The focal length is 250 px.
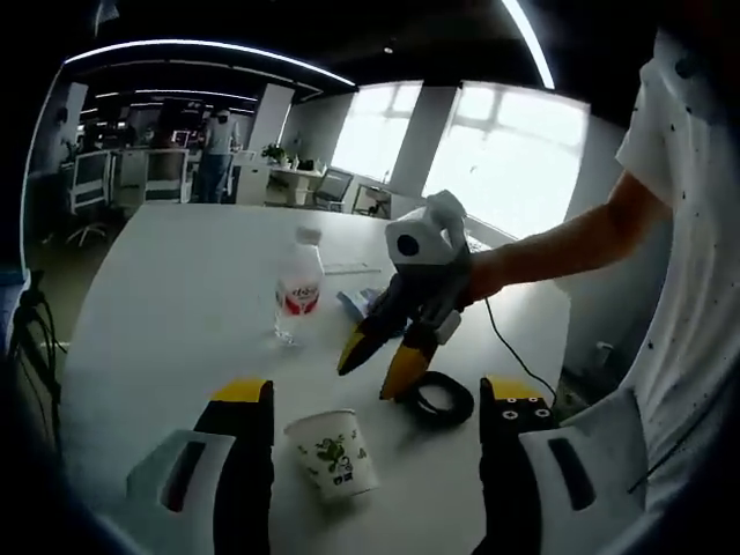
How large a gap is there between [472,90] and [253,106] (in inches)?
199.50

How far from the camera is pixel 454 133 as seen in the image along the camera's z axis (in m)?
2.572

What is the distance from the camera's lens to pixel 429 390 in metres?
0.328

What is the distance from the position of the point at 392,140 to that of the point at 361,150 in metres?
0.686

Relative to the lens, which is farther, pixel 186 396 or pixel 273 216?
pixel 273 216

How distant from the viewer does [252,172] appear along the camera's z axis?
2.563 meters

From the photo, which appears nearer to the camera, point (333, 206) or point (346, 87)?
point (333, 206)

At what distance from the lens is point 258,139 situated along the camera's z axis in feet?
14.792

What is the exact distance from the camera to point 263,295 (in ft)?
1.340

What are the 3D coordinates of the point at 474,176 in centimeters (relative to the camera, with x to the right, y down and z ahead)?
(112.3, -114.4, 247.6)

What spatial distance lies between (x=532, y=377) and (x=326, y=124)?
544.0 centimetres

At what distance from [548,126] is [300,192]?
331.4cm

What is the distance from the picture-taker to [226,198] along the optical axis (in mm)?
2400

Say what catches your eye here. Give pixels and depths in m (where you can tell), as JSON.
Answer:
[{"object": "red label", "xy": [298, 286], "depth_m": 0.285}, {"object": "black coiled cable", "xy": [439, 399]}, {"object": "white table", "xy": [172, 312], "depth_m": 0.276}]

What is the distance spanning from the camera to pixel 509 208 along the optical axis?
87.76 inches

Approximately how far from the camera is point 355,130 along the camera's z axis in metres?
3.822

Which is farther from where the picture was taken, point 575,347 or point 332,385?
point 575,347

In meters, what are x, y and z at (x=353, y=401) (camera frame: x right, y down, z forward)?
(-0.030, 0.157, 0.274)
